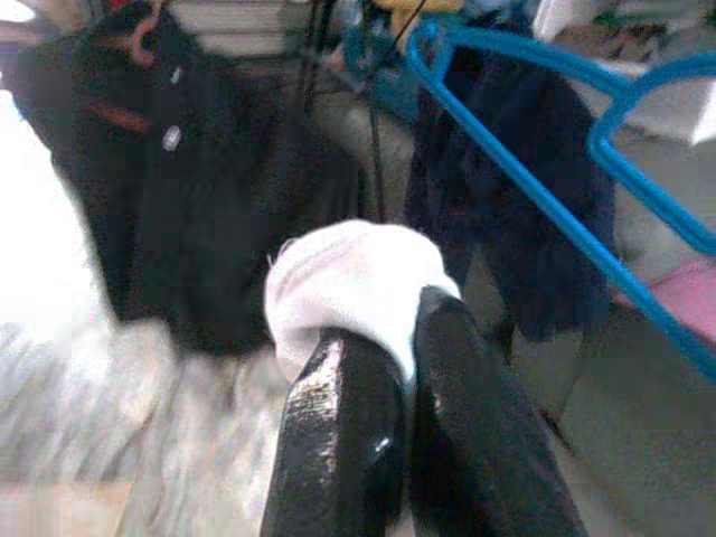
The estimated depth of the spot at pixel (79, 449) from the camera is 85 cm.
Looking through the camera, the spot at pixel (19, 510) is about 77 cm away.
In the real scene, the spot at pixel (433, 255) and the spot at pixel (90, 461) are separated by 98 cm, point to point.
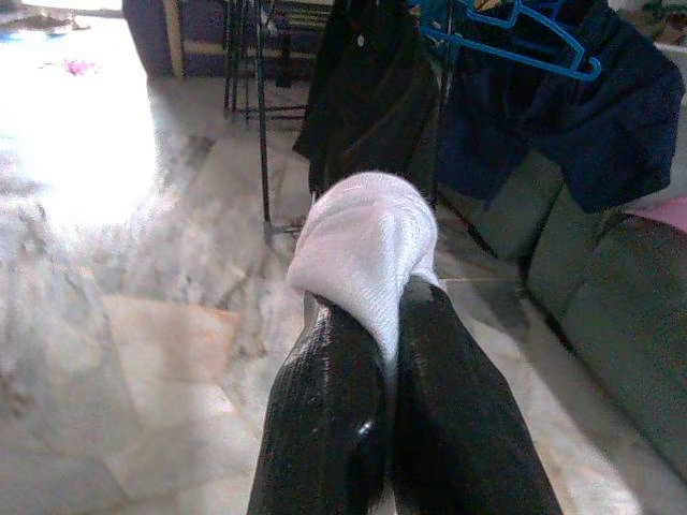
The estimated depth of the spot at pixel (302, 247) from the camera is 8 cm.
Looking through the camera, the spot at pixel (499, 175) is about 98 cm away.
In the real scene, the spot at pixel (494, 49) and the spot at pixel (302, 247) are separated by 76 cm, point to point.
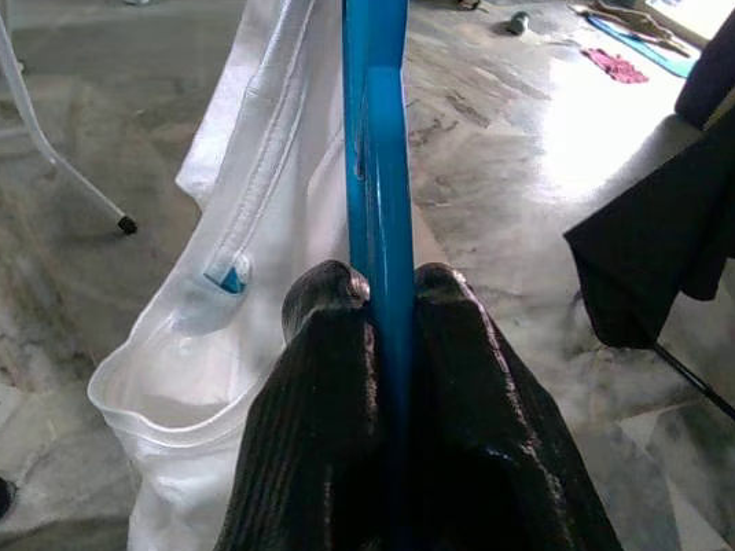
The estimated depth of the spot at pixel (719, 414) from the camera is 116 cm.
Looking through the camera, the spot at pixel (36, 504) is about 71 cm away.
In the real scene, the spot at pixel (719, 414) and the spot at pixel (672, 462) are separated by 21 cm, point to point.
